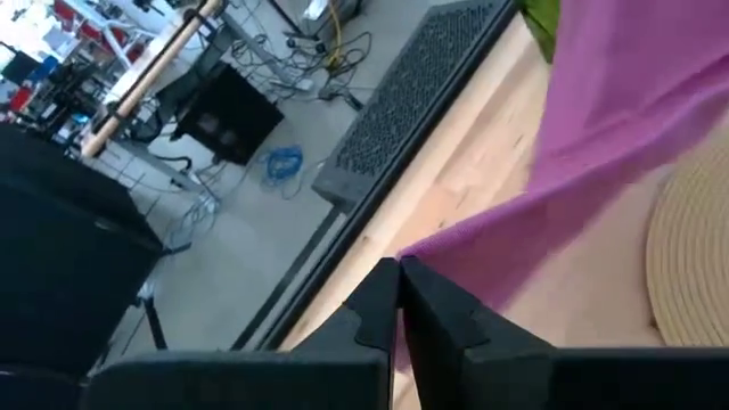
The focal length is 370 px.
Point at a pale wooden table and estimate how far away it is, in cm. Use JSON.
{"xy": [478, 171], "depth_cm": 44.2}
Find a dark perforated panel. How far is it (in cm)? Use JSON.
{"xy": [416, 97], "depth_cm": 83.1}
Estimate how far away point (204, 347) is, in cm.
178.9
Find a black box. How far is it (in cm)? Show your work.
Position in the image: (231, 114)
Opposite edges: (196, 98), (261, 142)
Apparent size = √((261 - 196)² + (142 - 98)²) = 78 px
Real size ≈ 48.2 cm
Distance from the camera = focal length · real size / apparent size = 370 · 48.2 / 78 = 228.6 cm
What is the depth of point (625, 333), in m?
0.283
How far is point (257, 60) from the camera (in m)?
2.690
